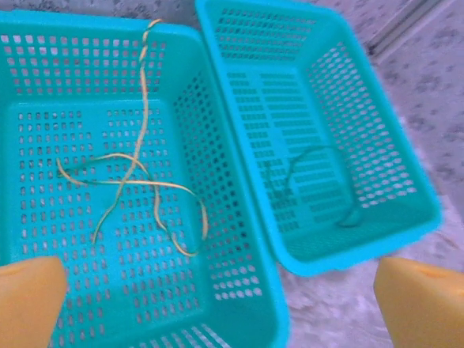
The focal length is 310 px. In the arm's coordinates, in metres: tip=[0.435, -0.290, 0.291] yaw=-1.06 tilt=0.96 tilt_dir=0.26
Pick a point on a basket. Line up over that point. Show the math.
Basket: pixel (345, 195)
Spot straight below the gripper: (131, 304)
Offset right in the image: about 0.299 m
Offset up in the image: about 0.155 m
Image right, in the arm's axes = (cos(yaw), sin(yaw)) = (cos(-1.06), sin(-1.06)) = (0.489, -0.872)
Image up, in the arm's axes = (-sin(yaw), cos(yaw)) = (0.872, 0.489)
Move = offset right * image right + offset up * image up = 0.299 * (0.489, -0.872) + 0.155 * (0.872, 0.489) = (0.281, -0.185) m
Target = tip + move = (0.435, -0.290) + (0.281, -0.185) = (0.716, -0.475) m
Distance to move = sqrt(0.281^2 + (-0.185)^2) = 0.336 m
Lined up before moving (within 0.02 m)? 0.336 >= 0.02, so no
